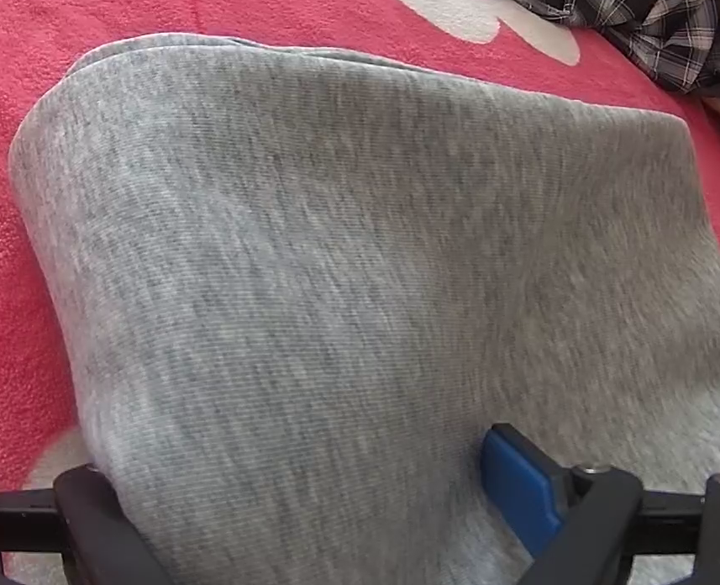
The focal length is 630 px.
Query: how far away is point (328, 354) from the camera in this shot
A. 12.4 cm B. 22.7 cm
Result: A. 12.4 cm
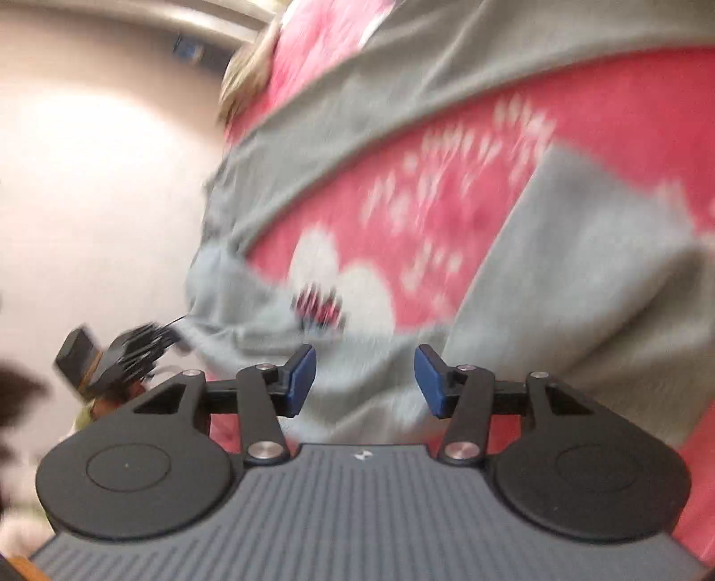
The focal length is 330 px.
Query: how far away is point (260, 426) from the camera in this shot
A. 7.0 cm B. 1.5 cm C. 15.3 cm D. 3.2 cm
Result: A. 7.0 cm
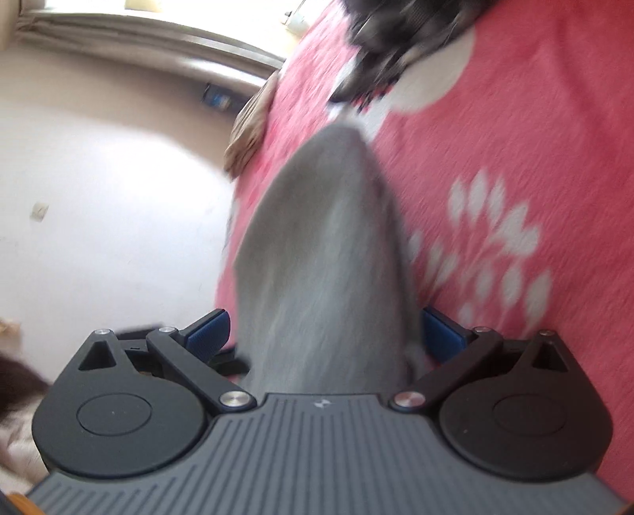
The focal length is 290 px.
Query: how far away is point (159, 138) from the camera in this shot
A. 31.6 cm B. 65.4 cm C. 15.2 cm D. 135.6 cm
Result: D. 135.6 cm
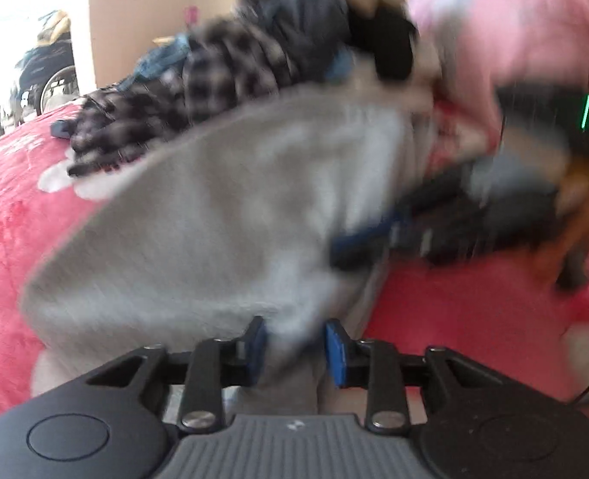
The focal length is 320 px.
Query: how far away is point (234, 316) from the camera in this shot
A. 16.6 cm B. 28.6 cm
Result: A. 16.6 cm
